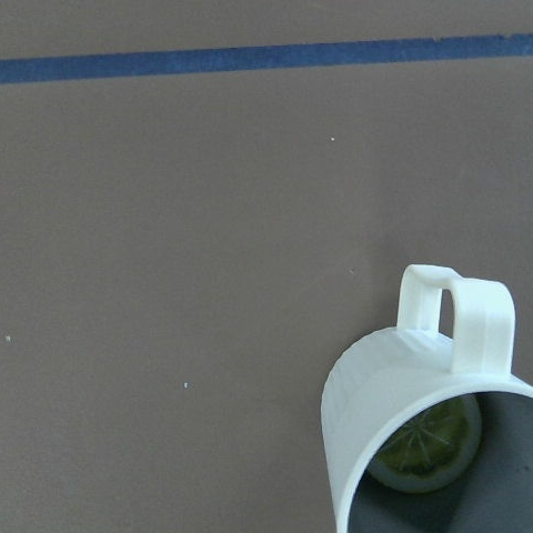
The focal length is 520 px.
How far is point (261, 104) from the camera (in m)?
0.224
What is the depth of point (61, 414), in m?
0.226
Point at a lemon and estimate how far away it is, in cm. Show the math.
Pixel: (428, 442)
Edge pixels: (387, 486), (479, 412)
Span in the image = √((479 - 387)² + (486 - 412)²) = 118 px
True span ≈ 5.1 cm
Distance = focal length × true span / span in the image = 520 × 5.1 / 118 = 22.5 cm
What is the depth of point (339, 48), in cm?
22.5
